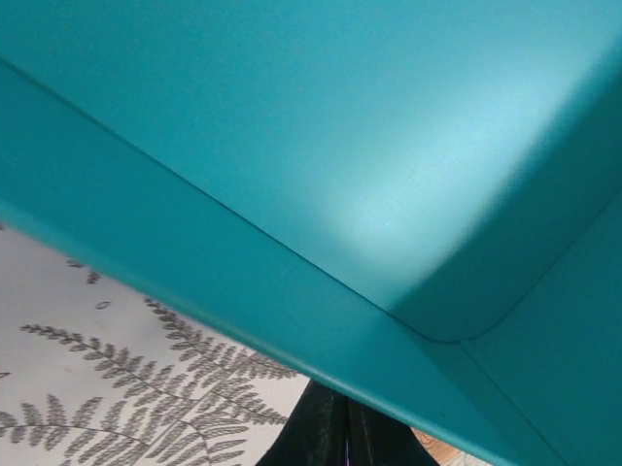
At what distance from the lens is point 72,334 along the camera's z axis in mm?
108

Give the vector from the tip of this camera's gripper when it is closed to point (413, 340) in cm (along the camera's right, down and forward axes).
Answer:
(2.1, -0.4, 2.1)

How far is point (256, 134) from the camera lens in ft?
0.317

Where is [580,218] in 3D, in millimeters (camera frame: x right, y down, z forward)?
(84, -4, 125)

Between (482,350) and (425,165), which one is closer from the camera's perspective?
(425,165)

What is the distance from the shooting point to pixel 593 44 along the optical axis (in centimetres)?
10.6

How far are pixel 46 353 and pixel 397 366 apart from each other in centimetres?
8.7

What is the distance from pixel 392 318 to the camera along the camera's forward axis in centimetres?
12.1

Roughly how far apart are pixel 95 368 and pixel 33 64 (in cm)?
7.4

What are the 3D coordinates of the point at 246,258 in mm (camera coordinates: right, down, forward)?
(-12, 5, 83)

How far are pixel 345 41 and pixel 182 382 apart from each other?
0.326ft

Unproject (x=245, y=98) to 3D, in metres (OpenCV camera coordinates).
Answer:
(-0.014, -0.030, 0.093)

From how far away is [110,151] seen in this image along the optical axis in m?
0.081

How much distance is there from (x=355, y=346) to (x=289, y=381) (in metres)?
0.052

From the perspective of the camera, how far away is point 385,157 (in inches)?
4.16

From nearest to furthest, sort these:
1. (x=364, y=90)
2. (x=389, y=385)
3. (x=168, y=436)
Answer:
1. (x=389, y=385)
2. (x=364, y=90)
3. (x=168, y=436)

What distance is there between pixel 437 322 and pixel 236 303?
8.2 cm

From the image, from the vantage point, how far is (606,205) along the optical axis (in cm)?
12.6

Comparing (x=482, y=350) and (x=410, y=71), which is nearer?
(x=410, y=71)

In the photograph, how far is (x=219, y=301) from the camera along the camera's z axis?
6.2 centimetres

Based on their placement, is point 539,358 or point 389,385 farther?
point 539,358

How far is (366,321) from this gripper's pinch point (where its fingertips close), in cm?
1.6

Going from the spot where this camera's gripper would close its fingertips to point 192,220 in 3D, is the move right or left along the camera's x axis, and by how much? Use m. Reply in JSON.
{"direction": "left", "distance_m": 0.030}

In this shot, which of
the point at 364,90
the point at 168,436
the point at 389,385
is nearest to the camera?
the point at 389,385

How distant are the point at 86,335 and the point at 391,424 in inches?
3.25

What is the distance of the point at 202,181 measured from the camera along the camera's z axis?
9.8cm

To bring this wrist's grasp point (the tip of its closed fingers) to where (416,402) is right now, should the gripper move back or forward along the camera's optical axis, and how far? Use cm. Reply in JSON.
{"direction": "back", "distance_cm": 1.7}
